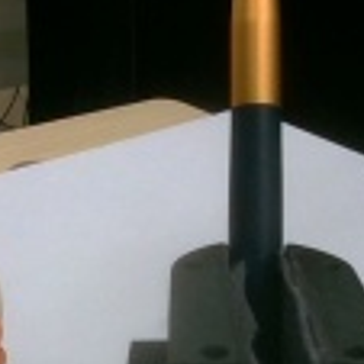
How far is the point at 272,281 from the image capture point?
89 mm

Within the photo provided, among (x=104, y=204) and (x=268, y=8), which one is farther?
(x=104, y=204)

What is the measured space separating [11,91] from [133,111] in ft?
4.667

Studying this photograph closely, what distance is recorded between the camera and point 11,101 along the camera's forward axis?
2108mm

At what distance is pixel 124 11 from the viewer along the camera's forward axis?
1571 mm

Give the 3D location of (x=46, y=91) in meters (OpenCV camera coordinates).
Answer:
(-0.291, -0.191, 1.541)

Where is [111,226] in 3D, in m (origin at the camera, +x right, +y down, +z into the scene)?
(-0.046, 0.030, 0.461)

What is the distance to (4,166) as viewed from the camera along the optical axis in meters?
0.567

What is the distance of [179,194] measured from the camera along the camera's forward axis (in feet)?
1.707

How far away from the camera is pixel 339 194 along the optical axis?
56.0cm

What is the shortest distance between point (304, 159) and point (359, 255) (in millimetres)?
163

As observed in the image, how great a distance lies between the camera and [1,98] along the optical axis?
6.893ft

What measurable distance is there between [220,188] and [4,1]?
1.491 m

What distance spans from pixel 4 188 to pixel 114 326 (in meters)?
0.169

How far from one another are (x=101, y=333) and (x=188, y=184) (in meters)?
0.204

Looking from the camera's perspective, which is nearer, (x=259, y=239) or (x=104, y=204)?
(x=259, y=239)

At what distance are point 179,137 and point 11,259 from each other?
0.255m

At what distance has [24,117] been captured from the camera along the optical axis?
2142 mm

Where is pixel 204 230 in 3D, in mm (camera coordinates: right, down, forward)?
(15, 33, 473)

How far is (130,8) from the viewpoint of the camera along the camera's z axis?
158.4cm
